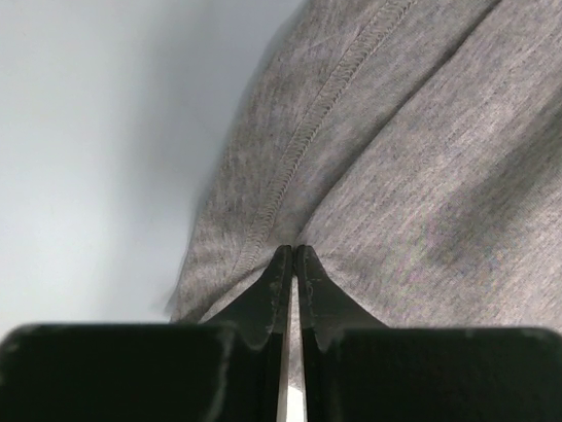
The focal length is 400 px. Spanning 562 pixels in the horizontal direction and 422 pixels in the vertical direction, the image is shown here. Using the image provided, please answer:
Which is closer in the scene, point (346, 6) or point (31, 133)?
point (346, 6)

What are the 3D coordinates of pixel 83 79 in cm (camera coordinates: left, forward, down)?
(7.0, 14.1, -4.7)

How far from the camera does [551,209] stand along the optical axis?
0.455ft

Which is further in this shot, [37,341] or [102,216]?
[102,216]

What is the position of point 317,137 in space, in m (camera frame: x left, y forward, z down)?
(-0.014, 0.146, -0.027)

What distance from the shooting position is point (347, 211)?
153 millimetres

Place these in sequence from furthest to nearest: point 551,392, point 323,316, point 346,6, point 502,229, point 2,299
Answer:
point 2,299 → point 502,229 → point 346,6 → point 323,316 → point 551,392

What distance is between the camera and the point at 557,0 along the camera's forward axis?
11.5cm

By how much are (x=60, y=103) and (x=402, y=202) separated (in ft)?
0.436

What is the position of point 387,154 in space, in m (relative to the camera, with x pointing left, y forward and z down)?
(-0.039, 0.143, -0.021)

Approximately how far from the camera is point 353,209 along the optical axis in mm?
152

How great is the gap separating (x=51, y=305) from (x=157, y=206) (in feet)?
0.275

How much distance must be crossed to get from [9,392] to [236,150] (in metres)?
0.126

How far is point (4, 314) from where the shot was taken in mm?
201

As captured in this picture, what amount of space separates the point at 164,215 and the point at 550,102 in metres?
0.152

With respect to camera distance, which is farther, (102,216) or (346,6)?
(102,216)

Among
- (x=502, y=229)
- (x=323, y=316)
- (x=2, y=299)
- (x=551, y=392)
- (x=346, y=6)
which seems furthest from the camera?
(x=2, y=299)

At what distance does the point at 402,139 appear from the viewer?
14.0cm

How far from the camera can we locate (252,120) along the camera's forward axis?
14.4 cm

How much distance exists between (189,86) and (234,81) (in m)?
0.016

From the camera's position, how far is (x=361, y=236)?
156 millimetres

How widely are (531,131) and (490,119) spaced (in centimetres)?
1.7

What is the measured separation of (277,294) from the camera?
0.310ft
